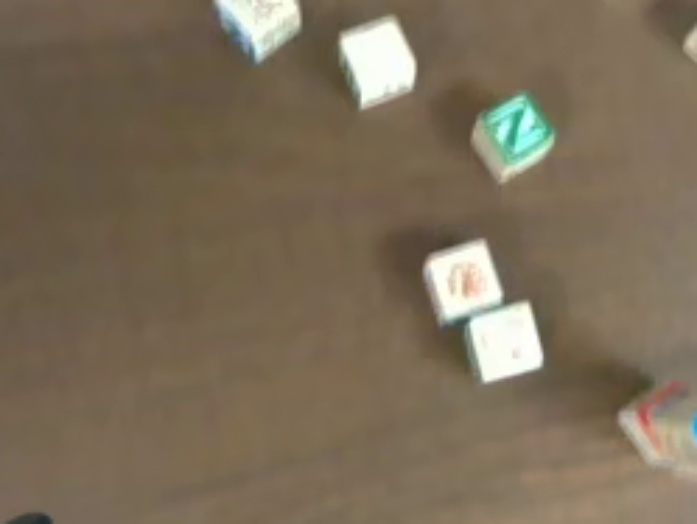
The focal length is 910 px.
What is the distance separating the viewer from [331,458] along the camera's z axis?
0.455 m

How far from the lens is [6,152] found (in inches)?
19.07

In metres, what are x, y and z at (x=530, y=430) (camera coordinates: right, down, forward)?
(0.093, 0.085, 0.456)

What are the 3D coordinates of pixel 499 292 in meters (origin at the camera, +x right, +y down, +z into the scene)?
(0.074, 0.015, 0.439)

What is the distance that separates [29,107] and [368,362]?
21.2cm

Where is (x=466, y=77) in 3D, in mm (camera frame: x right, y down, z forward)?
(65, -101, 492)

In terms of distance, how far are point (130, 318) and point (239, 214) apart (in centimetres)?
7.2

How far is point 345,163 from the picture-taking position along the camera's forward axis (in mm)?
482

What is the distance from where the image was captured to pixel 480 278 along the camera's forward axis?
1.442 feet

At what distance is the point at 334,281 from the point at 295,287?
1.9 centimetres

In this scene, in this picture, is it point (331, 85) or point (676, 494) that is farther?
point (331, 85)

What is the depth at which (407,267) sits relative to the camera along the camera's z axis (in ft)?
1.548

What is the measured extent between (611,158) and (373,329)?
0.523 feet

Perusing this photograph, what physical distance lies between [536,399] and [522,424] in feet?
0.048

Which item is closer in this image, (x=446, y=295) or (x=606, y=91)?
(x=446, y=295)

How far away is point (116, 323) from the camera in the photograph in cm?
46.8

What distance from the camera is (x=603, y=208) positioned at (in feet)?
1.566

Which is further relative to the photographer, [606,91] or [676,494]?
[606,91]

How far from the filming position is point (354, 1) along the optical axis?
1.638 ft

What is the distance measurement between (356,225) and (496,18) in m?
0.142

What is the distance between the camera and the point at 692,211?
1.565 ft
